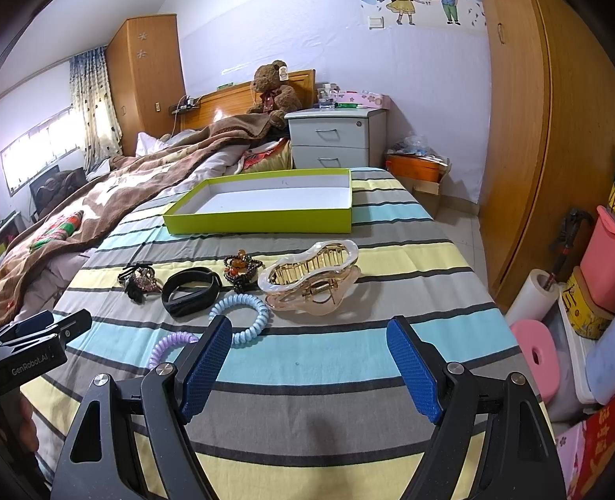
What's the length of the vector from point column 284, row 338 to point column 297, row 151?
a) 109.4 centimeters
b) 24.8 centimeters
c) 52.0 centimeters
a) 109.4 centimeters
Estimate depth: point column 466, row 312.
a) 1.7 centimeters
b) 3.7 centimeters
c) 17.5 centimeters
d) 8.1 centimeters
c) 17.5 centimeters
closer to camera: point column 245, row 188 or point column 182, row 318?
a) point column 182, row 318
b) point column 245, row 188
a) point column 182, row 318
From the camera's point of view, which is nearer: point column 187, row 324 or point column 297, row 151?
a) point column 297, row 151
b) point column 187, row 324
b) point column 187, row 324
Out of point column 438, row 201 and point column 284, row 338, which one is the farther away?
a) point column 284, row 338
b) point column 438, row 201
b) point column 438, row 201
